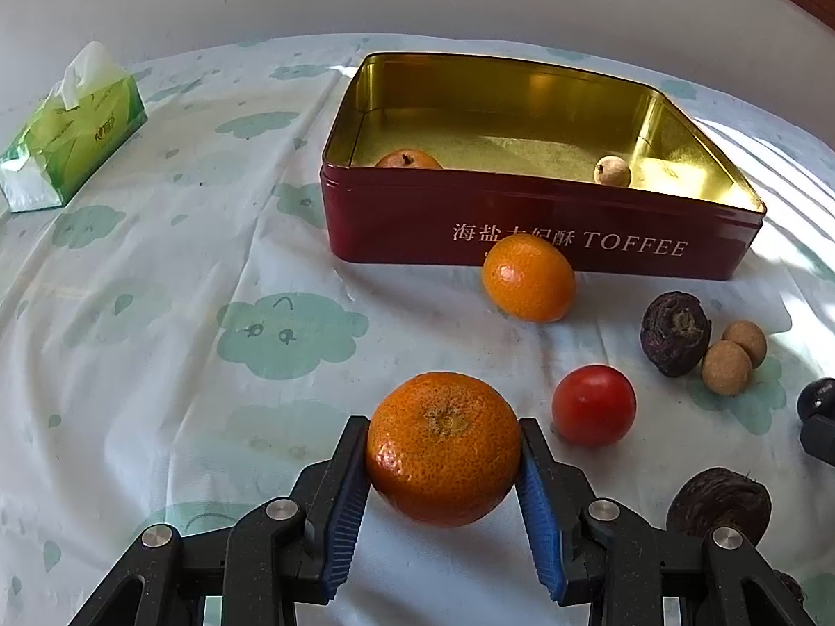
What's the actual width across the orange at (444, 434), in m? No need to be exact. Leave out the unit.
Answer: 0.04
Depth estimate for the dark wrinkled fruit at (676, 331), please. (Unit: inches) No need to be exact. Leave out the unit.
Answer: 6
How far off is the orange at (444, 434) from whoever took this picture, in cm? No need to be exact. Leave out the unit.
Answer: 10
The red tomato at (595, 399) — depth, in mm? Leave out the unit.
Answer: 132
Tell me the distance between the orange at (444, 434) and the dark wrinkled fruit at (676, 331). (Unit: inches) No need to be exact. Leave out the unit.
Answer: 5
